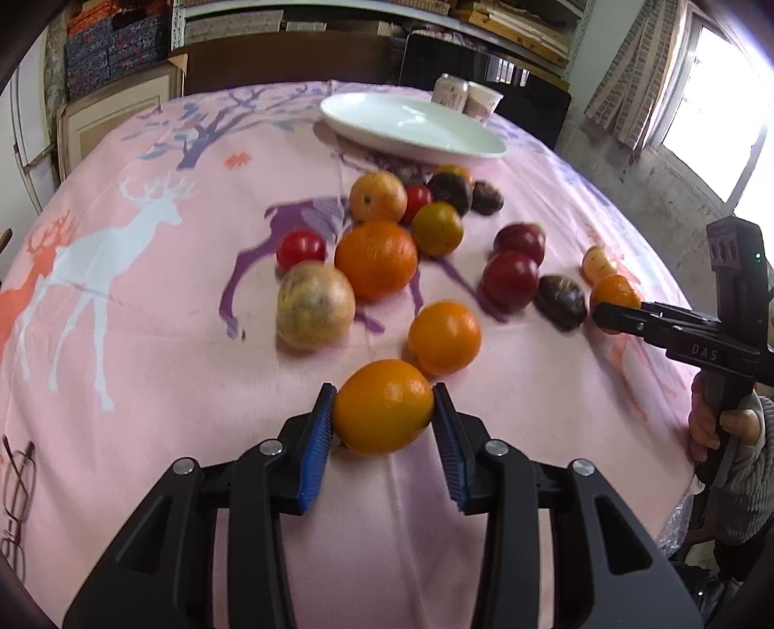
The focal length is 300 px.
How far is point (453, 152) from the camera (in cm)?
26.1
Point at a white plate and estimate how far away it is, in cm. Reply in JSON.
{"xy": [425, 132], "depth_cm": 37.1}
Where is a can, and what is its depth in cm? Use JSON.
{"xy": [450, 92], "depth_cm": 41.5}
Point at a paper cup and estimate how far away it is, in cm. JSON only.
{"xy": [482, 101], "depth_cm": 42.9}
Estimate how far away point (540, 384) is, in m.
0.159
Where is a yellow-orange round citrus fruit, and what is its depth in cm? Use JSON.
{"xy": [382, 407], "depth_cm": 10.3}
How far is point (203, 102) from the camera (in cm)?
36.0
